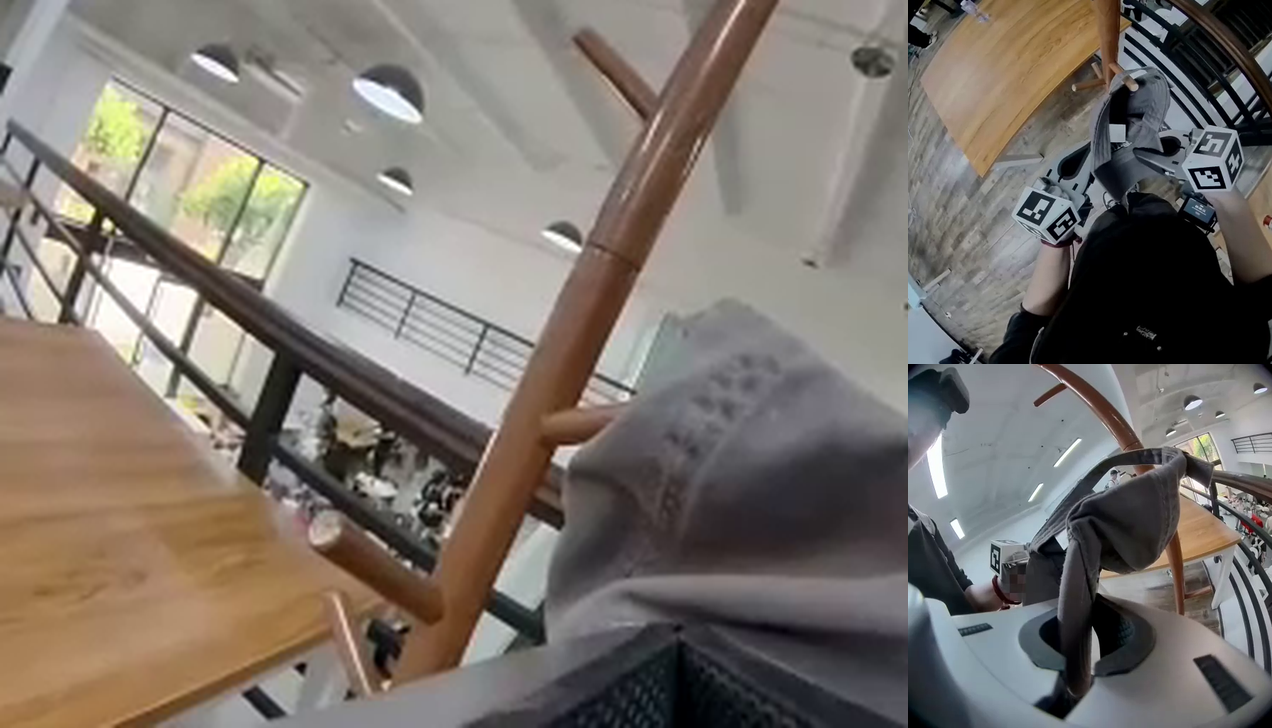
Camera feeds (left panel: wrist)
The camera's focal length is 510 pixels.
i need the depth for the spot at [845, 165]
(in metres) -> 2.81 m.
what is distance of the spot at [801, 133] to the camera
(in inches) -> 118 in.
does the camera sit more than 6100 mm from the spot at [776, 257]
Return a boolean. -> False
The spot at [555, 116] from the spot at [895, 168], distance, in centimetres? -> 326 cm.
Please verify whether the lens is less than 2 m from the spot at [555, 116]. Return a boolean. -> False
